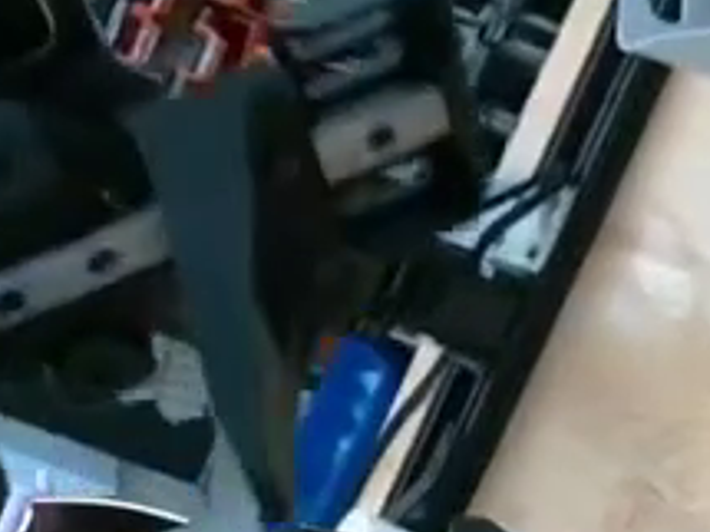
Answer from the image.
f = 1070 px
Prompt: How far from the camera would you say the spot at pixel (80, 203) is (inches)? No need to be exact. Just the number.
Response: 8

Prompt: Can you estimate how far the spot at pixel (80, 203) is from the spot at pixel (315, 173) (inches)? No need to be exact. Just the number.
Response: 2

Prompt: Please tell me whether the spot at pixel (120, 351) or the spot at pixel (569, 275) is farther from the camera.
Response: spot at pixel (569, 275)

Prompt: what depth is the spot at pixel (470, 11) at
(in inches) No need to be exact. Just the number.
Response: 92

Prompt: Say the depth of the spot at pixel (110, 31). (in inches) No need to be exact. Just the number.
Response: 87

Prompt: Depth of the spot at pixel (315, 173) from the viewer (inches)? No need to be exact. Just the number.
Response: 8

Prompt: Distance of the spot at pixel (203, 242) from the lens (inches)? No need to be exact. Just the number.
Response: 7

